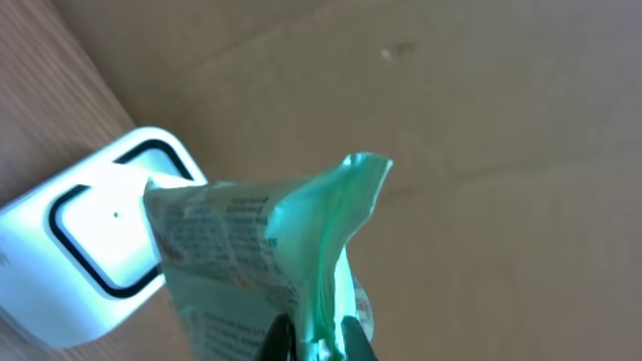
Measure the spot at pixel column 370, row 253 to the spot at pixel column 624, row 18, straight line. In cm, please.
22.6 cm.
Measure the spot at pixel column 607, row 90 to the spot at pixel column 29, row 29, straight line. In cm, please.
37.5 cm.
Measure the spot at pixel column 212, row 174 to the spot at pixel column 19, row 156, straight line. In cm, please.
14.0 cm.
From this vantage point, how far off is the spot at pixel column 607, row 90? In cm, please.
21.9 cm.
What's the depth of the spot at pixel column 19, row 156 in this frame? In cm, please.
26.8 cm.
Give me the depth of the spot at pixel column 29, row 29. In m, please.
0.295 m.
